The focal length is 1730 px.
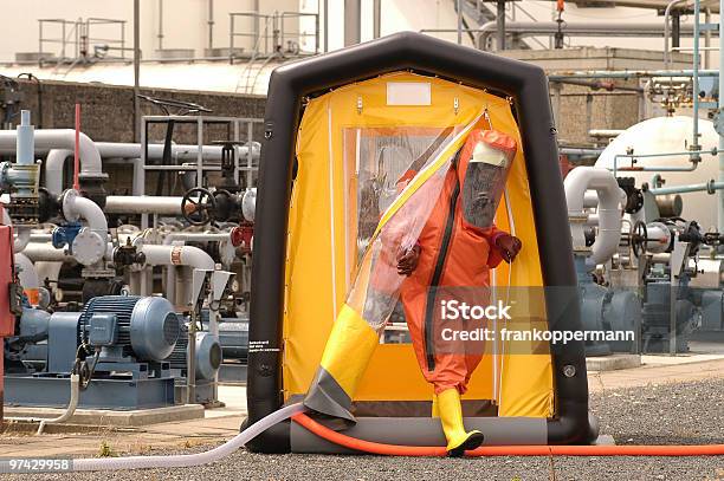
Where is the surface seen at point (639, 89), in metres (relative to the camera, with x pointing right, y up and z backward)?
(5.67, 3.09, -35.38)

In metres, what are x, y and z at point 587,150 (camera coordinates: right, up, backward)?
(3.85, 1.53, -29.55)

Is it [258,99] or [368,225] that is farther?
[258,99]

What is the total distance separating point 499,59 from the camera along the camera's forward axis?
924 centimetres

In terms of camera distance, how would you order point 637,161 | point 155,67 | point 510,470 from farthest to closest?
point 155,67, point 637,161, point 510,470

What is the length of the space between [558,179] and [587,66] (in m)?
28.5

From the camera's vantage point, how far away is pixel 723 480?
25.9 feet

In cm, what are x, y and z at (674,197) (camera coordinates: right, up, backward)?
(412, 56, -2280)

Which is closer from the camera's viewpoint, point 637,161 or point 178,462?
point 178,462

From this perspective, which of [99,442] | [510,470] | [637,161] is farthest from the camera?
[637,161]

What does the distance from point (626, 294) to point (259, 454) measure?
375 inches

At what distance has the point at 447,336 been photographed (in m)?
8.80

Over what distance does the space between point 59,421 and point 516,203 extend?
13.3 feet

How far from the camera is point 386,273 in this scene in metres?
8.96

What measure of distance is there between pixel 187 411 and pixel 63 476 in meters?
4.40

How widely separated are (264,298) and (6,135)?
12.3 m

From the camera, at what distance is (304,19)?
40.0 m

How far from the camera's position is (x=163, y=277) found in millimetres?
21953

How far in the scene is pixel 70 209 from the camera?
16.3 m

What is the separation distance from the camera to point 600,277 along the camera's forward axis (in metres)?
21.3

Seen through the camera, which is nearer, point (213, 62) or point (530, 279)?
point (530, 279)

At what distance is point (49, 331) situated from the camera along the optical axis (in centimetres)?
1284

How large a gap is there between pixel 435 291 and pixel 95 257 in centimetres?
799
